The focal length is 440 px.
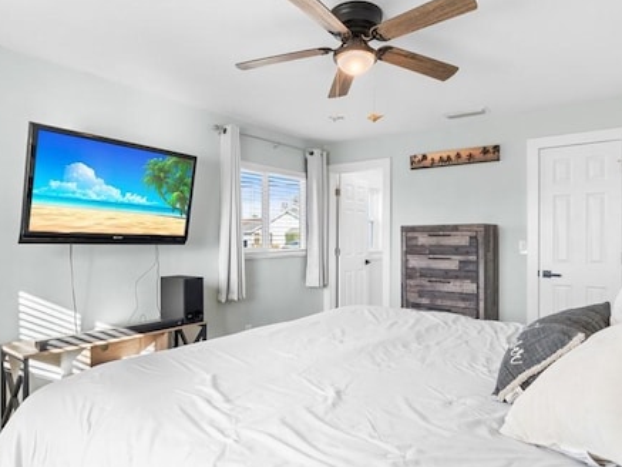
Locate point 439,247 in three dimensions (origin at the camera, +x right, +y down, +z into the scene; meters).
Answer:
(1.23, 0.13, 4.14)

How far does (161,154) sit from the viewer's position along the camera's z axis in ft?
11.0

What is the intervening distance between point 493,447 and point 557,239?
3400mm

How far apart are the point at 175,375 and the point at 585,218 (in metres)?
3.63

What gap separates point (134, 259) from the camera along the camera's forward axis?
353 cm

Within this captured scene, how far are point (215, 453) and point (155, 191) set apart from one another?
2666 mm

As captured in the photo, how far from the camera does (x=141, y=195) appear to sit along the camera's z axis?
3321 mm

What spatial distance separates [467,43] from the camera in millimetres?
2619

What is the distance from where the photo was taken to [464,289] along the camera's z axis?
13.0 ft

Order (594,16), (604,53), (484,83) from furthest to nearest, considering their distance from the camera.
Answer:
(484,83), (604,53), (594,16)

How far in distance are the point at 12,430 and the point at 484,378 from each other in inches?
62.4

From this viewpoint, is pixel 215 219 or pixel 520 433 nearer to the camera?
pixel 520 433

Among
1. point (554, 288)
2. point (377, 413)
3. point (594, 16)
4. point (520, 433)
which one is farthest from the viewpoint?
point (554, 288)

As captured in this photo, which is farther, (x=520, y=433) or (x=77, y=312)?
(x=77, y=312)

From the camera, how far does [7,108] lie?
113 inches

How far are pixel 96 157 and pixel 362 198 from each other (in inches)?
133

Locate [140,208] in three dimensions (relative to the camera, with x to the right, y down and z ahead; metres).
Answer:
(-1.26, -0.18, 3.32)

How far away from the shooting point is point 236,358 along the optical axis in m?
1.88

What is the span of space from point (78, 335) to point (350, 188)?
11.4 ft

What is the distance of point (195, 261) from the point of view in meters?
3.99

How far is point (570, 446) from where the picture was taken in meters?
0.90

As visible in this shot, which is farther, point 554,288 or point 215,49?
point 554,288

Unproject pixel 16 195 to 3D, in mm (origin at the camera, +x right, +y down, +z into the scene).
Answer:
(-1881, -241, 2902)
